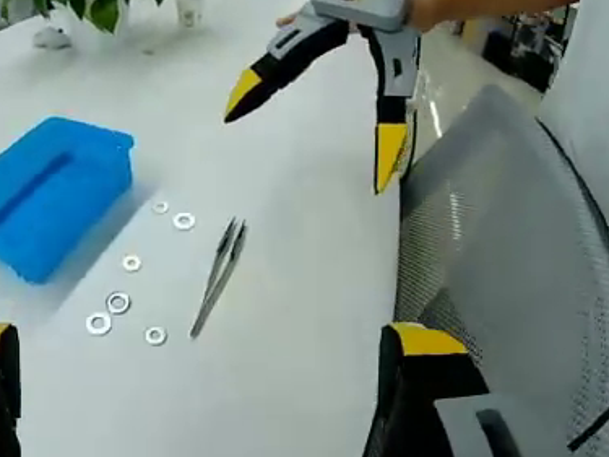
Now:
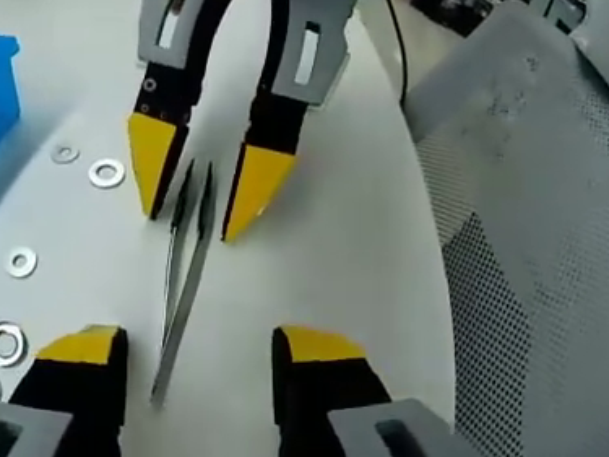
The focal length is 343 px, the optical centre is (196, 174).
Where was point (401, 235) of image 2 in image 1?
[364, 271]
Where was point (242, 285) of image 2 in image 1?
[250, 286]
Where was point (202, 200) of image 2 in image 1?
[235, 240]
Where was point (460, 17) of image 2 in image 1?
[530, 65]
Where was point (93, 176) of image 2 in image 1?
[176, 222]
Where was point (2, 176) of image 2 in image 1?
[121, 217]
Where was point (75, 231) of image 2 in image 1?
[163, 251]
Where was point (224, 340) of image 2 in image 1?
[234, 312]
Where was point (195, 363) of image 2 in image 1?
[216, 321]
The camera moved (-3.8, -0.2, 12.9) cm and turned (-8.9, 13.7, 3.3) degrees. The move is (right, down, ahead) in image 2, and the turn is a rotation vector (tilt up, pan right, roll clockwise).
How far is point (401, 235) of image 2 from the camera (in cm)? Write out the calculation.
Same point in image 1: (364, 271)
Lens distortion: too large to triangulate
Depth ~ 17.1 cm
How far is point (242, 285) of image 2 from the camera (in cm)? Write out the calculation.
Same point in image 1: (250, 286)
Lens distortion: small
With the camera's turn undone = (250, 286) rotated by (8.9, -13.7, -3.3) degrees = (171, 228)
Parallax in x = 171 - 242 = -71 px
Pixels from centre = 171 - 196 = -25 px
Depth = (focal length * move right - pixels from centre * move ahead) / parallax = (343 * (-3.8) - (-25) * 12.9) / (-71) = (-1303.4 - (-322.5)) / (-71) = -980.9 / (-71) = 13.8 cm
